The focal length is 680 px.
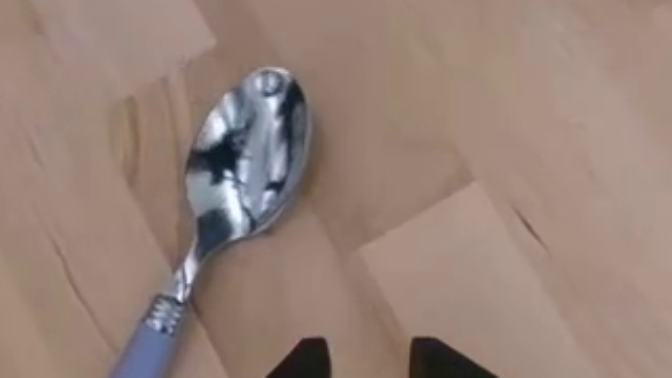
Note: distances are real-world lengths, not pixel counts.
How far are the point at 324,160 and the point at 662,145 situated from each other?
0.097 meters

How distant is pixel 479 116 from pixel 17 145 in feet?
0.473

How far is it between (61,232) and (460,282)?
0.401 feet

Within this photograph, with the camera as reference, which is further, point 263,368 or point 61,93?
point 61,93

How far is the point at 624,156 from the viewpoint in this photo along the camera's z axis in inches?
7.80

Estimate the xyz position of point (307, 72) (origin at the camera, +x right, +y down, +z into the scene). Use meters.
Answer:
(-0.009, -0.035, 0.212)

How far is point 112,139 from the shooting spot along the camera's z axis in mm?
213

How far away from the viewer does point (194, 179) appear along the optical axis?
7.78 inches

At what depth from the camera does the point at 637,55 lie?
0.669 ft

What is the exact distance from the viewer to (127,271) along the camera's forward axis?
0.668ft

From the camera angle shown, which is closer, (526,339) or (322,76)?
(526,339)

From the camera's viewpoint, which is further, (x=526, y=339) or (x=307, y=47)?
(x=307, y=47)

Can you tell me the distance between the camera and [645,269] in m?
0.191

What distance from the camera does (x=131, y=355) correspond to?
0.645 ft

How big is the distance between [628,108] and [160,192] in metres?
0.140

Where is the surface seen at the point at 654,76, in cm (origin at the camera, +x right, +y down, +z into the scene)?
(9.1, -3.2, 20.2)

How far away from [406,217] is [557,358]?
0.058 metres

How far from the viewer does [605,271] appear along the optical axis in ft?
0.629

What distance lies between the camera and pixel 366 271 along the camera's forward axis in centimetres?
19.8

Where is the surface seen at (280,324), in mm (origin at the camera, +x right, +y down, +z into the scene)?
(-16, 40, 197)

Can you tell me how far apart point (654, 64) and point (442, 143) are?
6.5 cm
